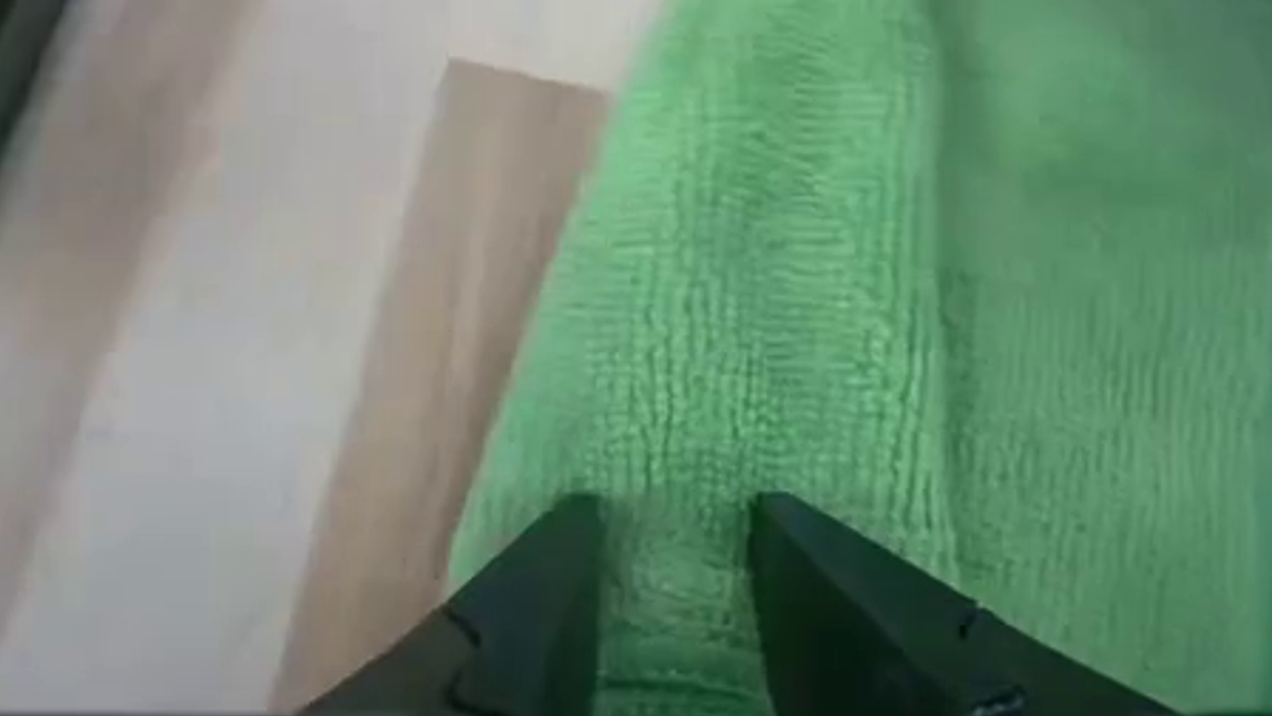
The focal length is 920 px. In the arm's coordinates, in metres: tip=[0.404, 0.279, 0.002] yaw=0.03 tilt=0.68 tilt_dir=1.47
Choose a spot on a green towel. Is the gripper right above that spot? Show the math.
Green towel: pixel (668, 535)
Going straight down, the gripper lands at: (676, 521)
Error right in the picture: about -0.001 m
Error up in the picture: about -0.002 m
Picture right, in the arm's axes = (cos(yaw), sin(yaw)) = (cos(0.03), sin(0.03)) = (1.000, 0.030)
Picture up, in the arm's axes = (-sin(yaw), cos(yaw)) = (-0.030, 1.000)
Move = error right * picture right + error up * picture up = -0.001 * (1.000, 0.030) + (-0.002) * (-0.030, 1.000) = (-0.001, -0.002) m
Goal = tip + move = (0.404, 0.279) + (-0.001, -0.002) = (0.403, 0.277) m
Distance to move = sqrt((-0.001)^2 + (-0.002)^2) = 0.002 m
Lined up (within 0.02 m)? 0.002 < 0.02, so yes
